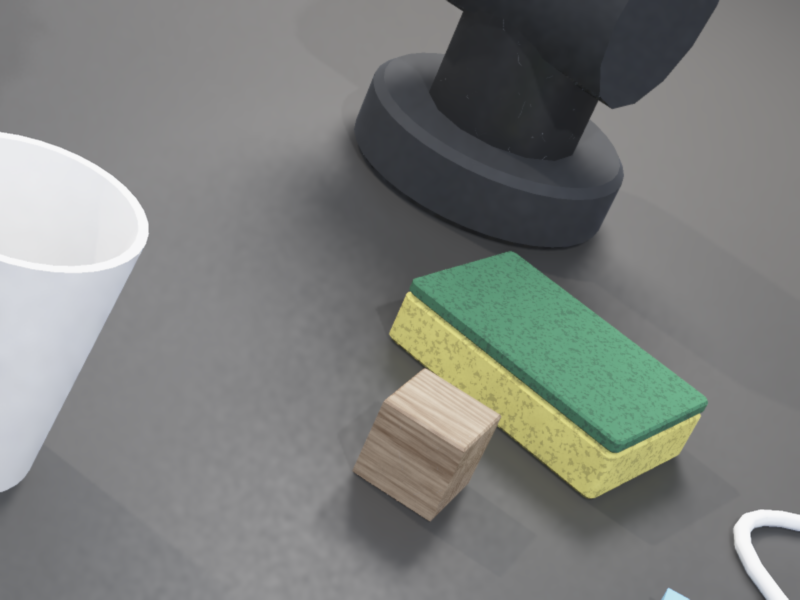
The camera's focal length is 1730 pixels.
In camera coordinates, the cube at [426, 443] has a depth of 59.9 centimetres.
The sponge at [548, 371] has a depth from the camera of 66.8 centimetres.
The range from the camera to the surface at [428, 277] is 69.5 centimetres.
